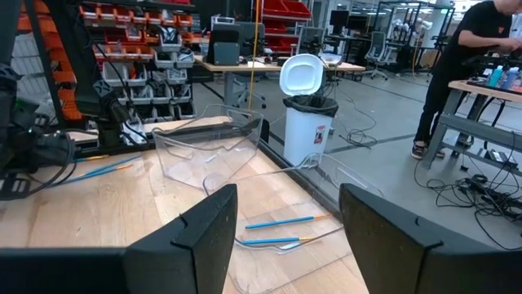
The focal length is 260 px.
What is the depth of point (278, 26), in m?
5.078
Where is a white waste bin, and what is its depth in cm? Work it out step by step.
Position in the image: (311, 109)
Edges: (287, 110), (337, 107)
Apparent span = sqrt((337 - 287)^2 + (110 - 107)^2) = 50 px
Physical span: about 41.8 cm
Distance = focal length * physical span / apparent span = 260 * 41.8 / 50 = 217.4 cm
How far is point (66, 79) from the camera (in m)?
2.343
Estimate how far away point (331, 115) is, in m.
2.212
